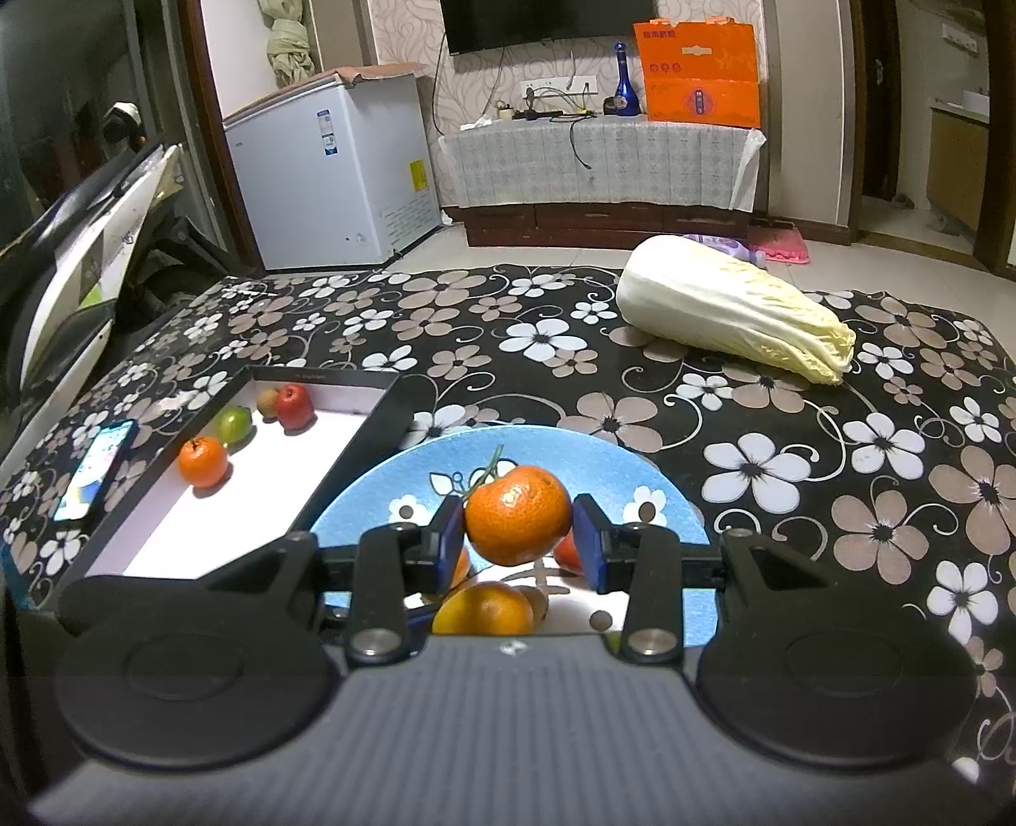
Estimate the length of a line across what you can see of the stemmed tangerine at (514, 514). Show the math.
Physical size ≈ 3.3 cm
Edges: (485, 557), (546, 470)
Size in the image = √((546 − 485)² + (557 − 470)²) = 106 px
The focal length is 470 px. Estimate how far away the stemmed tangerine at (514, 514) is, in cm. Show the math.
Distance from the camera = focal length × physical size / size in the image = 470 × 3.3 / 106 = 14.6 cm
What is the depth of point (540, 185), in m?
1.696
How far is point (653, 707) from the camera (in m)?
0.043
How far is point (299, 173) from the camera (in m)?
1.745
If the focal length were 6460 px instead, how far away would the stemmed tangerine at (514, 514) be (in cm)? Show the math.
Distance from the camera = focal length × physical size / size in the image = 6460 × 3.3 / 106 = 201.1 cm
